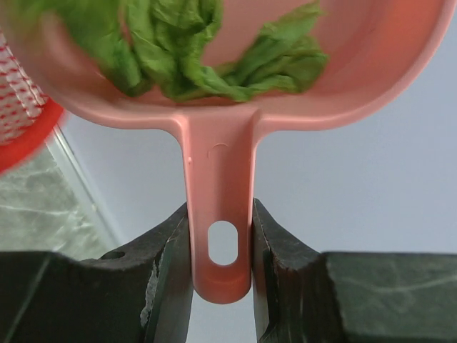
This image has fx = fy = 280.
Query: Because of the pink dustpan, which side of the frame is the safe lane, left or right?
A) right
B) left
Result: B
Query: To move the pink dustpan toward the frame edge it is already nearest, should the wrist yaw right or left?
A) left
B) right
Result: A
